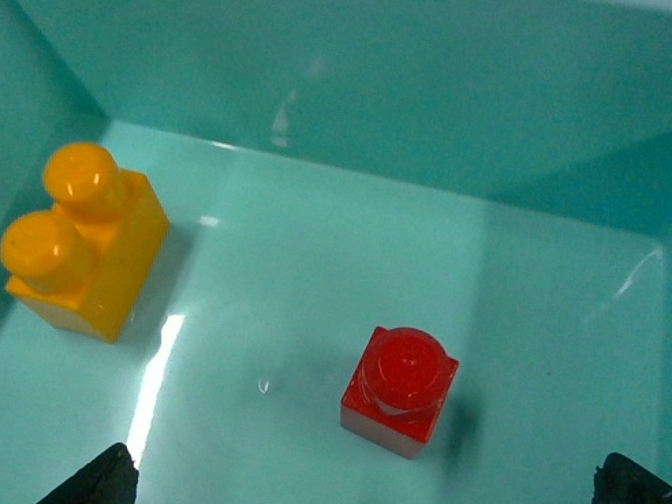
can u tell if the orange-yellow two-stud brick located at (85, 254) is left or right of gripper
left

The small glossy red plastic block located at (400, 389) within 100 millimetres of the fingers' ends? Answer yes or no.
yes

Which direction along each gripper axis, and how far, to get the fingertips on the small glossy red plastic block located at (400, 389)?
right 17 millimetres, down 28 millimetres, forward 55 millimetres

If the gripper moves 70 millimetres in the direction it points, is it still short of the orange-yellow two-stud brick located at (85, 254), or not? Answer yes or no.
yes

